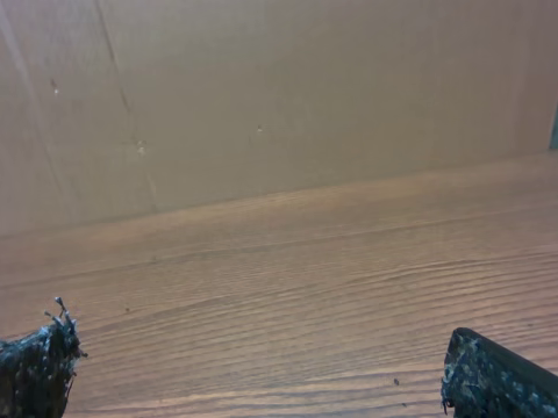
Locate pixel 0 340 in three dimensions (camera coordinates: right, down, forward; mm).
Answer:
(-298, 141, 390)

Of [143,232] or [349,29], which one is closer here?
[349,29]

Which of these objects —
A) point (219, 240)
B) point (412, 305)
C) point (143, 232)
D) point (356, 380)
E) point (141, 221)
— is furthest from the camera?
point (141, 221)

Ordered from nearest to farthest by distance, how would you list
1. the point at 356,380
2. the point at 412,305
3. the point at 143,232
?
the point at 356,380, the point at 412,305, the point at 143,232

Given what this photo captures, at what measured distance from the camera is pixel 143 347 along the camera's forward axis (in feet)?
1.161

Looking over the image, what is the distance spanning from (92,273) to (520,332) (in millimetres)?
475

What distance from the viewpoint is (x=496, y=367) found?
7.8cm

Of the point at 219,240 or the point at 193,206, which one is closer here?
the point at 219,240

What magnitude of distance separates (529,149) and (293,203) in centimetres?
39.8

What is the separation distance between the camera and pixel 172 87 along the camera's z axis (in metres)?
0.556

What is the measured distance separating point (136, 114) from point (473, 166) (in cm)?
53.7

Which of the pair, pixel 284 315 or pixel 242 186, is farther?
pixel 242 186

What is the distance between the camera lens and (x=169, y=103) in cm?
56.5

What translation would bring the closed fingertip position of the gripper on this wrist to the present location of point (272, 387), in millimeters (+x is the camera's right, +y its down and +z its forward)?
(-1, 106, 201)

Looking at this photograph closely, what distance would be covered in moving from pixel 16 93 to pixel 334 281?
535 millimetres

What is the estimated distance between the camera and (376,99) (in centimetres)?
58.0

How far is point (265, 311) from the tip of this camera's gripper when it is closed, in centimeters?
29.0

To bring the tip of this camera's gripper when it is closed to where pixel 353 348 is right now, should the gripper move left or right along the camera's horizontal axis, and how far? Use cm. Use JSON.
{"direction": "right", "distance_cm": 6.7}

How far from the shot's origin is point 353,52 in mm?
550

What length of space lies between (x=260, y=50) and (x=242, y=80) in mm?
50

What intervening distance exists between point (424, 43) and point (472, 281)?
35.7 cm

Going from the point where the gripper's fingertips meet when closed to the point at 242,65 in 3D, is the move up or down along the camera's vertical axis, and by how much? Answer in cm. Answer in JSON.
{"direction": "up", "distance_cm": 24.4}

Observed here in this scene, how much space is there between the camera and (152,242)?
1.774 feet

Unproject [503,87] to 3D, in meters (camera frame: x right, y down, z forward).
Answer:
(0.342, -0.185, 0.583)

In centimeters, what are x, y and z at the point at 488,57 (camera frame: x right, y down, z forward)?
(30.9, -22.4, 56.3)

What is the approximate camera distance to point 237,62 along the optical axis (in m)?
0.546

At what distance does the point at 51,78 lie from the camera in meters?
0.541
